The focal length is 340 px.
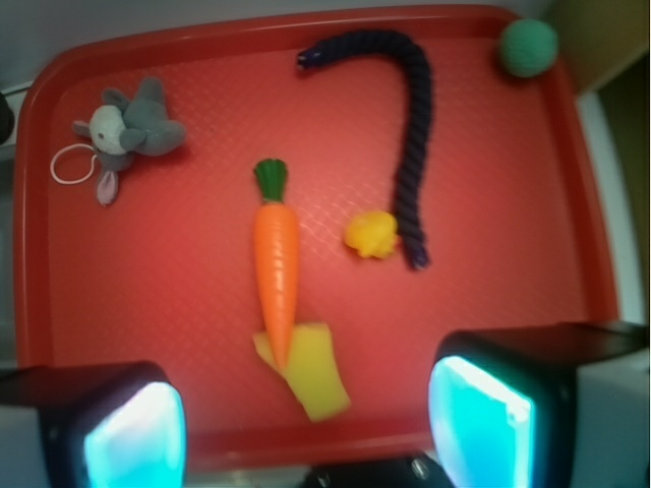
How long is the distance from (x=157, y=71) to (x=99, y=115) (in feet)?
0.222

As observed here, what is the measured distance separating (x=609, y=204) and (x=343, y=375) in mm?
236

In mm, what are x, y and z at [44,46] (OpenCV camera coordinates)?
(-198, -151, 224)

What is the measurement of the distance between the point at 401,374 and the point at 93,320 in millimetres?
207

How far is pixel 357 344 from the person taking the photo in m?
0.216

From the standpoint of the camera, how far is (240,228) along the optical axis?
226 mm

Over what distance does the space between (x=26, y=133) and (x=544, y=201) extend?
374mm

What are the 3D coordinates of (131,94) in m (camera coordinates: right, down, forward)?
(-0.131, -0.115, 0.239)

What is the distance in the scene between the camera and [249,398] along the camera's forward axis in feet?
0.696

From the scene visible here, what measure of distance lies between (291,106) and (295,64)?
34 millimetres

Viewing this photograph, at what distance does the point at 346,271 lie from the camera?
22.2 cm

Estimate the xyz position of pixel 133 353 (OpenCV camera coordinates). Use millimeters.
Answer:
(-115, 69, 215)

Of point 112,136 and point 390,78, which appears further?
point 390,78

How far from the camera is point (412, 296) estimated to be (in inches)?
8.66

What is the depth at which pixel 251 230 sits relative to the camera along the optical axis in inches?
8.87

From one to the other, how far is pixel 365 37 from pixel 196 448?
0.295 metres

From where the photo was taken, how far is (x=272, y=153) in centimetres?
23.2

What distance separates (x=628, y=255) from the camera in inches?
9.04

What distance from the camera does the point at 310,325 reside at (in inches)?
7.84
